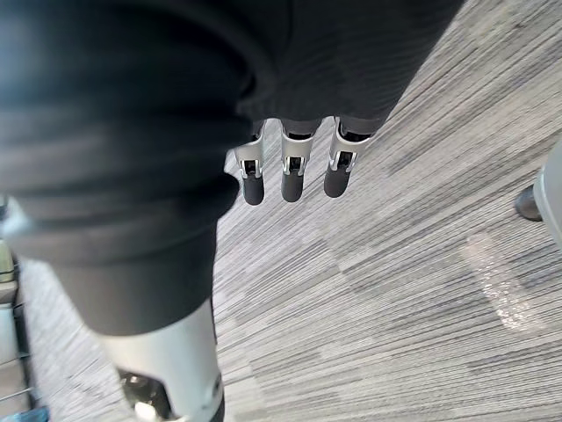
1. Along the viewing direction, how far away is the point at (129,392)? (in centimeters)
6.7 cm or so.
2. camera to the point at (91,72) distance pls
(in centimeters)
The depth is 4.0 cm.
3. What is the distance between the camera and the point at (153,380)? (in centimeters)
Estimated at 6.5 cm.
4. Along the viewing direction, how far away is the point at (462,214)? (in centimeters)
About 52.1 cm.
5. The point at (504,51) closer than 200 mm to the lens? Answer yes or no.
no
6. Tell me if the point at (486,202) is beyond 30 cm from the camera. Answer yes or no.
yes
